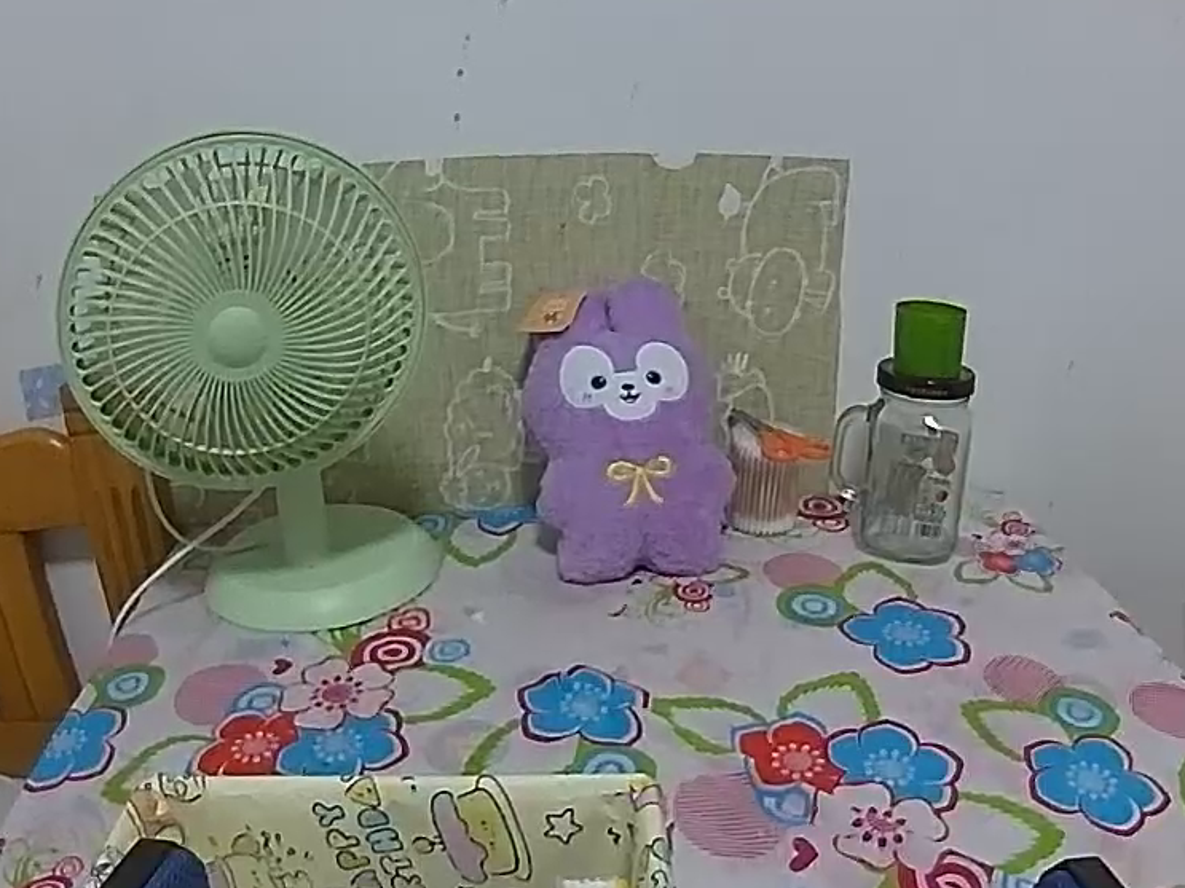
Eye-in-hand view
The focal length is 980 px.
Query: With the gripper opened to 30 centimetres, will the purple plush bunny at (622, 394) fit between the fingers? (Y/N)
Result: Y
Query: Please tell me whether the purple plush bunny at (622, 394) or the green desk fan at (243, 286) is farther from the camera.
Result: purple plush bunny
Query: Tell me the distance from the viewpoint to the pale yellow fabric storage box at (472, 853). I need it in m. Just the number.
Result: 0.35
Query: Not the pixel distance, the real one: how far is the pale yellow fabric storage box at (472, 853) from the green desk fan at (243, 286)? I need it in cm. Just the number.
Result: 34
